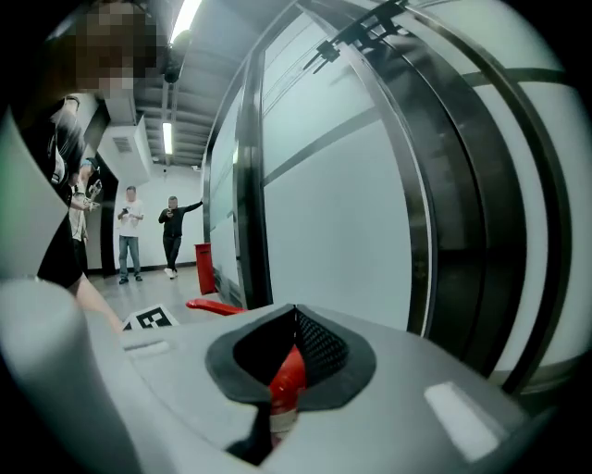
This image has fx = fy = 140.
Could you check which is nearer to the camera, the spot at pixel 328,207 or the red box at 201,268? The closer one is the spot at pixel 328,207.
